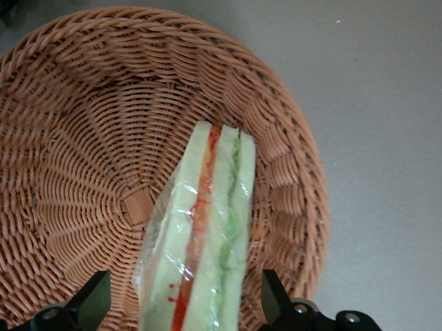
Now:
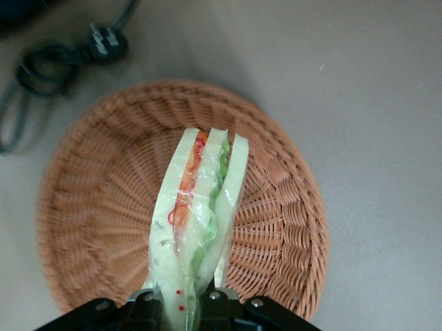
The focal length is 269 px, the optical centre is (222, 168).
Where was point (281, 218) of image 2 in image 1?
[269, 204]
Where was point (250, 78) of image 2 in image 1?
[248, 24]
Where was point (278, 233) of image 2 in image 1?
[263, 221]
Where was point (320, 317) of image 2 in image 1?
hidden
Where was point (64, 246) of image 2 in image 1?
out of view
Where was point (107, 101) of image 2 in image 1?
[53, 24]
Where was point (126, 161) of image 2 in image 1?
[80, 114]
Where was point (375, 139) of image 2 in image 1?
[392, 118]
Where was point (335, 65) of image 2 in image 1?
[357, 18]
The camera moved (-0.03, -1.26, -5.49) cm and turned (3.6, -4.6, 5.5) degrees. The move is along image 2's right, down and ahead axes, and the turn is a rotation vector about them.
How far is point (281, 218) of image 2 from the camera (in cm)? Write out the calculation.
In image 1: (269, 204)
Lens distortion: small
Without the rotation = (269, 204) rotated by (-3.6, 4.6, -5.5) degrees = (296, 216)
Disparity in x = 296 - 281 = 15 px
Pixels from centre = 296 - 222 = 74 px
Depth = (focal length · move right - pixels from centre · move ahead) / disparity = (269 · (-0.03) - 74 · (-5.49)) / 15 = (-8.07 - (-406.26)) / 15 = 398.19 / 15 = 26.5 cm
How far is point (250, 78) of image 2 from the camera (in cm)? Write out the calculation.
In image 1: (248, 24)
Lens distortion: small
Without the rotation = (248, 24) rotated by (-3.6, 4.6, -5.5) degrees = (256, 41)
Disparity in y = 41 - 78 = -37 px
Pixels from centre = 41 - 168 = -127 px
Depth = (focal length · move down - pixels from centre · move ahead) / disparity = (269 · (-1.26) - (-127) · (-5.49)) / (-37) = (-338.94 - 697.23) / (-37) = -1036.17 / (-37) = 28.0 cm
